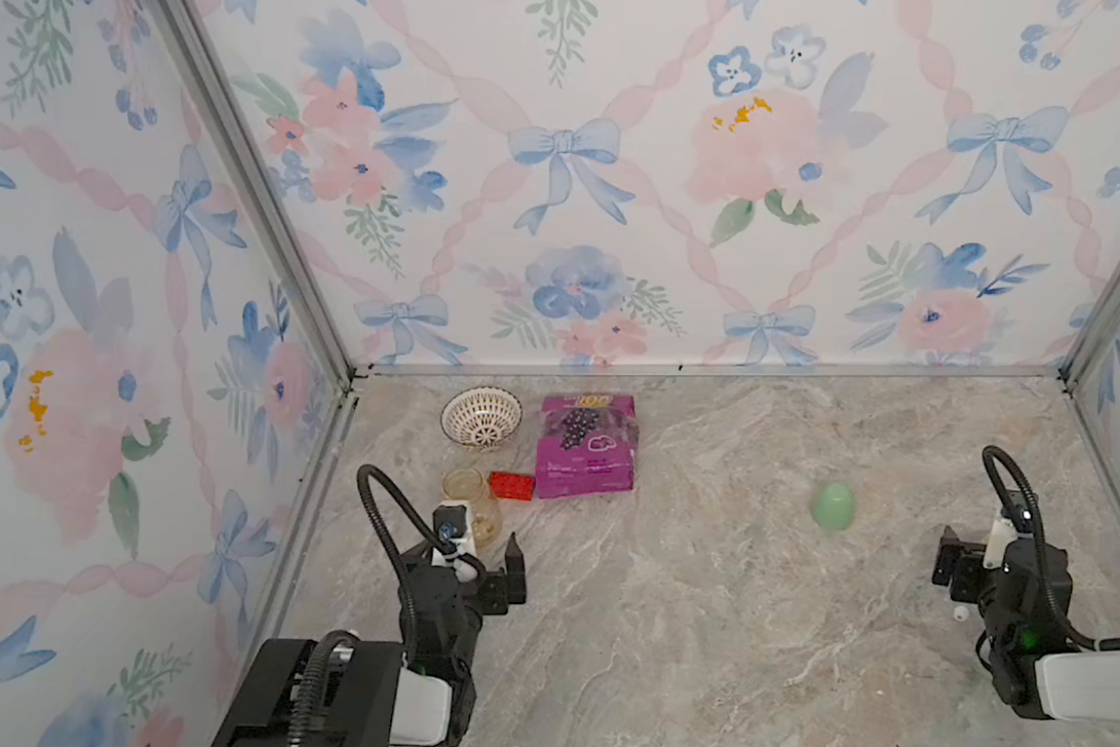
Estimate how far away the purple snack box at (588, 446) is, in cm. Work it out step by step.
True size ≈ 14.6 cm
Edges: (536, 446), (641, 446)
Size in pixels = 641 - 536 = 105 px
Focal length ≈ 770 px
Depth = focal length · true size / size in pixels = 770 · 14.6 / 105 = 107.1 cm
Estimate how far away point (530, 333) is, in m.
1.223
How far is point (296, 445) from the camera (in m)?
1.146
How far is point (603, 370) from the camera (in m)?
1.271
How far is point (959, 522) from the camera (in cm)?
106.0
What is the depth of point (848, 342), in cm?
124.3
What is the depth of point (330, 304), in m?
1.176
